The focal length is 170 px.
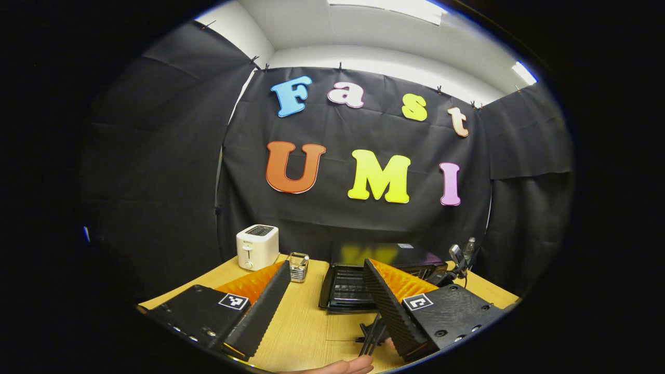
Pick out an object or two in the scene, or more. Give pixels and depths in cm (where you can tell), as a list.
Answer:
- oven [363, 275]
- white toaster [256, 246]: 46.6 cm
- wooden table [306, 322]
- small metal rack [298, 266]: 48.2 cm

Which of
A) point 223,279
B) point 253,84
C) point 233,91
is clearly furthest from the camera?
point 253,84

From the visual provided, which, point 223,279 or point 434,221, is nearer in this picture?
point 223,279

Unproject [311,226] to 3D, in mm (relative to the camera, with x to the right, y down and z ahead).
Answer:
(-88, 197, 785)

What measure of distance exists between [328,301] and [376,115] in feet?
3.288

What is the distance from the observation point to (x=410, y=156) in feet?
2.751

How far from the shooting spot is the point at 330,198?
0.802m

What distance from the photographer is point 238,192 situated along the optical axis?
30.03 inches

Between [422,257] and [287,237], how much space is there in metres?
0.622

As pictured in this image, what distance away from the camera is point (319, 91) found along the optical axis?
0.845 meters

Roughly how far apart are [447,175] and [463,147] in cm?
29.6

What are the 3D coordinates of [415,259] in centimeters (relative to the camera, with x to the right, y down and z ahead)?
(22.2, 20.5, 35.6)

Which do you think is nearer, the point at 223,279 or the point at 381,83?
the point at 223,279

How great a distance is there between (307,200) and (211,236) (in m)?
0.578

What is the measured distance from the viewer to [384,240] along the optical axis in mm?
772

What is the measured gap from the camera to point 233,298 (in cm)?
6.1

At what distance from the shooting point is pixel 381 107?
0.859 m

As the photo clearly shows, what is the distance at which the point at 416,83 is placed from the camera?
884 mm
